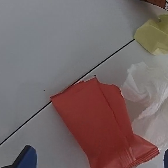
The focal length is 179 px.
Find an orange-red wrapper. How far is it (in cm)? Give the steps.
Position in the image: (103, 129)
Endpoints: (77, 142), (128, 113)
Span in pixels = √((128 − 77)² + (142 − 113)²) = 59 px
Actual span ≈ 4.3 cm
Distance = focal length × actual span / span in pixels = 179 × 4.3 / 59 = 13.0 cm
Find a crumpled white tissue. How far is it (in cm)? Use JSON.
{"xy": [158, 106], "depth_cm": 13.6}
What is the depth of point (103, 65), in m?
0.146
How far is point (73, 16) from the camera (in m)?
0.138
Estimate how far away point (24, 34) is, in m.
0.126
